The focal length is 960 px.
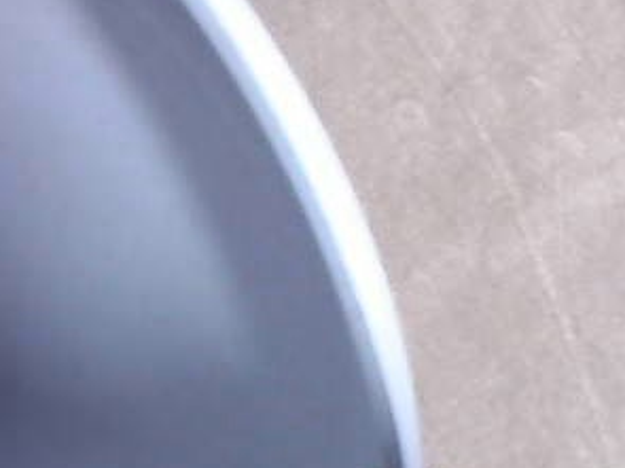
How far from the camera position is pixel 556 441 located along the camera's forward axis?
1.051ft

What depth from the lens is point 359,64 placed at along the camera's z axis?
14.24 inches

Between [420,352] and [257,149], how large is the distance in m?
0.20

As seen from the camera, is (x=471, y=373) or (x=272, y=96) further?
(x=471, y=373)

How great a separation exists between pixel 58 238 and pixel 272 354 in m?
0.04

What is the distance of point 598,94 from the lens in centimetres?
39.5

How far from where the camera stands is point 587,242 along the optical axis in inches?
14.21

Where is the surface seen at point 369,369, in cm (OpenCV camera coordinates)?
(0.7, 1.8, 12.3)

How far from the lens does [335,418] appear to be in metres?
0.13

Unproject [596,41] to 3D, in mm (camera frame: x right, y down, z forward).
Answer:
(120, -82, 407)

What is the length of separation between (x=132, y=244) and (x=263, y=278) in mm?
22

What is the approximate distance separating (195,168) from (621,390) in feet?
0.82

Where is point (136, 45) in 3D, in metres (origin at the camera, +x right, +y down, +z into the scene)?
(-0.023, -0.025, 0.132)

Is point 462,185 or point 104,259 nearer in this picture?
point 104,259

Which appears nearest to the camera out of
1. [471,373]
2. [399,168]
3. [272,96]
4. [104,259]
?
[272,96]

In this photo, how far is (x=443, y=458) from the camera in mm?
305

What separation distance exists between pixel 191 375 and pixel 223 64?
0.153 ft

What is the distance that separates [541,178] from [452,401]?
0.333 feet

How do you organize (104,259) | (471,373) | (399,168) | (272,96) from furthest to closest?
(399,168) → (471,373) → (104,259) → (272,96)

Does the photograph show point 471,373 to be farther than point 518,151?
No

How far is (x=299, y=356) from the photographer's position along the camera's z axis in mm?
133

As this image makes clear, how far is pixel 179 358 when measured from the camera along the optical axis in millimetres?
144

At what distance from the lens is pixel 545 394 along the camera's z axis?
32.7cm
